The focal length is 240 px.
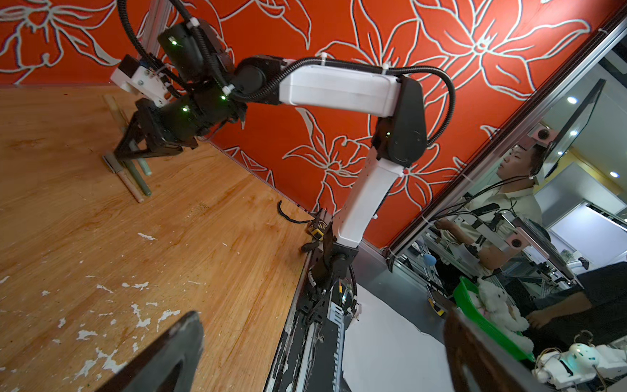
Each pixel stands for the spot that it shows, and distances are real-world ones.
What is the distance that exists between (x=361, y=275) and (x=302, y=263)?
206mm

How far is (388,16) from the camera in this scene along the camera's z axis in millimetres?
609

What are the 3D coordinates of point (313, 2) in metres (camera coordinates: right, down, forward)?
(0.000, -0.487, 0.630)

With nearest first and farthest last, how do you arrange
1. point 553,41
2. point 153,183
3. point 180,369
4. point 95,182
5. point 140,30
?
point 180,369, point 95,182, point 153,183, point 553,41, point 140,30

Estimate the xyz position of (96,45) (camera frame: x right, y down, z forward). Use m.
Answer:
(-0.556, -0.360, 0.612)

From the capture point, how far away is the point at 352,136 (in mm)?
756

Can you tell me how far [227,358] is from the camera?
377 millimetres

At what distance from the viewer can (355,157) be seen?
78.2 centimetres

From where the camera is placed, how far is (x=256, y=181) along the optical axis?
0.756 metres

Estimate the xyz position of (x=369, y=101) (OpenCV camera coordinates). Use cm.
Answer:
(8.7, -13.6, 36.3)

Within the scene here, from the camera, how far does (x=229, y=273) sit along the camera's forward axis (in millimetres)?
479

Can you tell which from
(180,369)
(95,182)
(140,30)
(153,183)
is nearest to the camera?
(180,369)

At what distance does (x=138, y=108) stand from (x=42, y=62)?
0.407 metres

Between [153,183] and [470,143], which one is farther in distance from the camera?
[470,143]

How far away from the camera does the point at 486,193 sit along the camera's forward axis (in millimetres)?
739

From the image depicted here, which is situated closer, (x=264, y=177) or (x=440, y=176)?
(x=440, y=176)

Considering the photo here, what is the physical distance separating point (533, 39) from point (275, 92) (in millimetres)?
672

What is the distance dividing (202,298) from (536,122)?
0.862m

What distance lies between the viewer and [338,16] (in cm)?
63.1

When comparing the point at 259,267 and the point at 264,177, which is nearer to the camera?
the point at 259,267

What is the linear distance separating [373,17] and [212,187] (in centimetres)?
59.0

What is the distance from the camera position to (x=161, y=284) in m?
0.395

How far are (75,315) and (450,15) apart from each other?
2.939 ft
